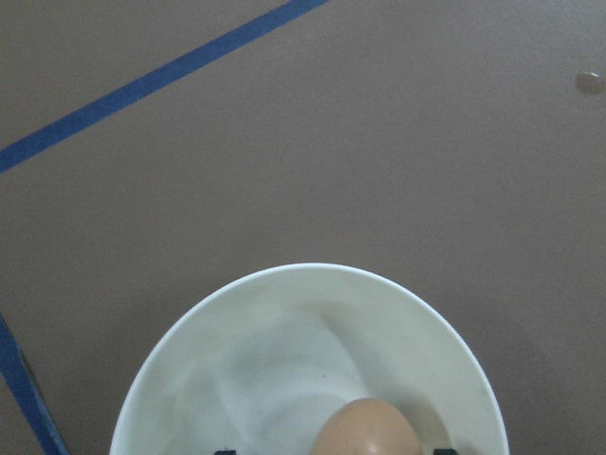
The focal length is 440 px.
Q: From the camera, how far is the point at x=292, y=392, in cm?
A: About 17.5 cm.
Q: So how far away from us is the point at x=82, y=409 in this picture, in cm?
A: About 16.8 cm.
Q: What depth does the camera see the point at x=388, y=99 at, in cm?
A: The camera is 21.9 cm from the point at x=388, y=99.
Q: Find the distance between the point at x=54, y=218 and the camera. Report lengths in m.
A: Maybe 0.186 m.
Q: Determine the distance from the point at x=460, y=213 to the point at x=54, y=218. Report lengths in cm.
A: They're about 18.0 cm apart.
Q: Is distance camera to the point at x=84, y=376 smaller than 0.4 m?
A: Yes.
